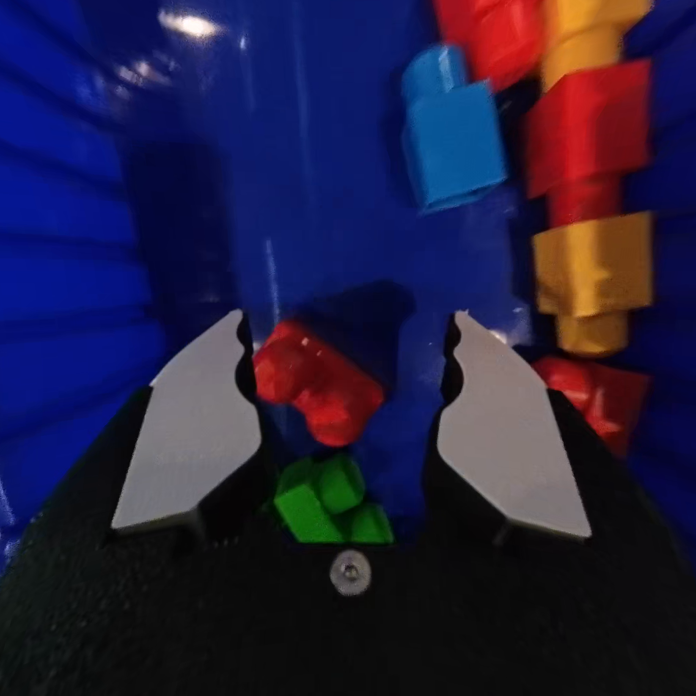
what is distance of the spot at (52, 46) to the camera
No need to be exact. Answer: 14 centimetres.
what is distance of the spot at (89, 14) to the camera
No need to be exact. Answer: 16 centimetres.
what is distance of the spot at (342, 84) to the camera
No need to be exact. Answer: 16 centimetres.
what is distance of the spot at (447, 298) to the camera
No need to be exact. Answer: 18 centimetres.
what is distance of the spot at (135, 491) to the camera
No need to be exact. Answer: 6 centimetres.
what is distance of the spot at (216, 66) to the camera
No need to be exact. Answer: 16 centimetres.
